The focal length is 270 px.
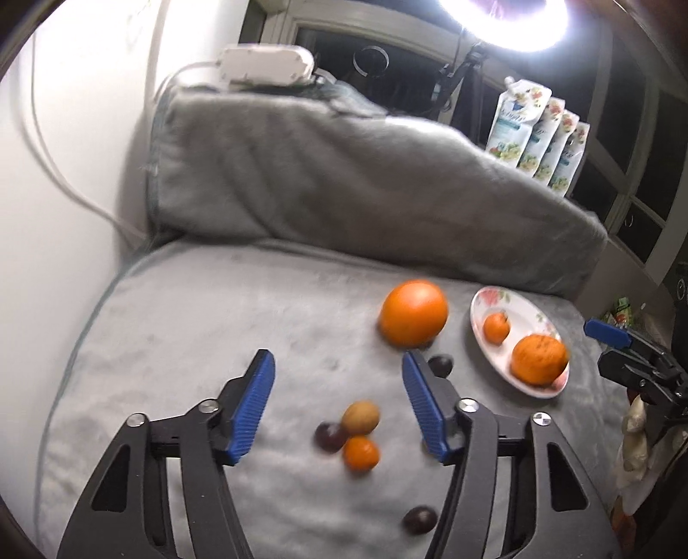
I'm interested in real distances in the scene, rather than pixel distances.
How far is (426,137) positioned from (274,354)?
0.948ft

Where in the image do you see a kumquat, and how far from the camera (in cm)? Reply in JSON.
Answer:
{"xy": [361, 453], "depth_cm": 16.1}

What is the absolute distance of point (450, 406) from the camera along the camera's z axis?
71 mm

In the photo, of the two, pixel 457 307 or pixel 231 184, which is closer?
pixel 231 184

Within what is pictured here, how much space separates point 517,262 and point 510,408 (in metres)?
0.271

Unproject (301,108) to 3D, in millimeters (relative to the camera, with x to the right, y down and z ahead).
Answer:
(-41, -195, 241)

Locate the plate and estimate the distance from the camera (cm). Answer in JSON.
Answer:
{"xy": [482, 301], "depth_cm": 31.7}

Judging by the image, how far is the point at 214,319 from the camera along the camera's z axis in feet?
0.787

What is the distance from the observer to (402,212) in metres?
0.312

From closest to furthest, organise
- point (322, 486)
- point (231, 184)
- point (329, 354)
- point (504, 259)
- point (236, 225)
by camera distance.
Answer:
point (322, 486)
point (329, 354)
point (231, 184)
point (236, 225)
point (504, 259)

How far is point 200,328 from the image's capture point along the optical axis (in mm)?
227

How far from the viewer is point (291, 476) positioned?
0.490 ft

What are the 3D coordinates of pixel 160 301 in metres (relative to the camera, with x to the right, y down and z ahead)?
(-0.190, 0.017, 0.236)

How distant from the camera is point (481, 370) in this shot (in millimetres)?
260

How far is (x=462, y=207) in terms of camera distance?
1.004ft

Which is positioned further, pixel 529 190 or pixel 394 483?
pixel 529 190

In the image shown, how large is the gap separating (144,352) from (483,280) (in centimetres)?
47.9

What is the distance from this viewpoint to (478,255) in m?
0.365
